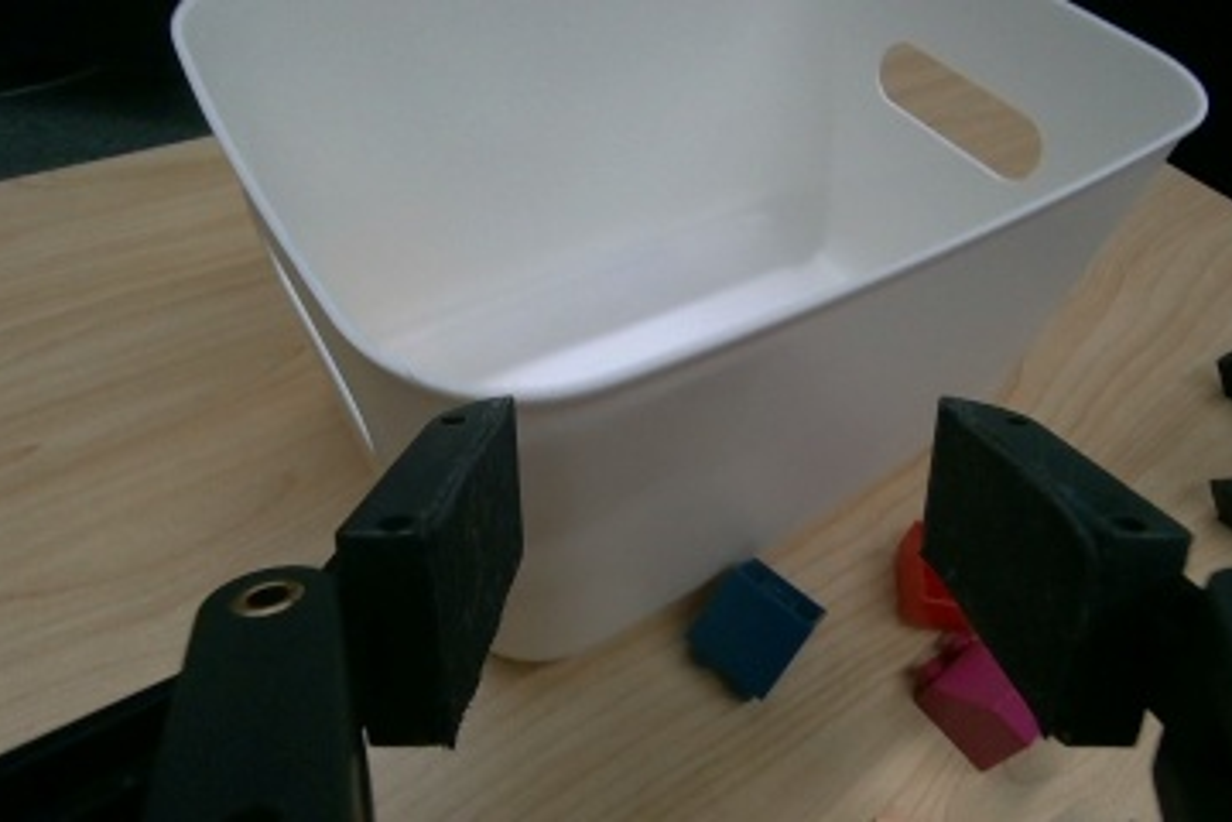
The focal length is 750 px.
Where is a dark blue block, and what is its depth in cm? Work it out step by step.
Location: (754, 628)
Endpoints: (714, 673), (784, 579)
Apparent span = sqrt((784 - 714)**2 + (673 - 579)**2) = 117 px
Actual span ~ 3.9 cm
Depth = focal length * actual span / apparent span = 750 * 3.9 / 117 = 25.0 cm
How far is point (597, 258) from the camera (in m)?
0.349
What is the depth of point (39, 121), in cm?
145.1
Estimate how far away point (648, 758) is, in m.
0.228
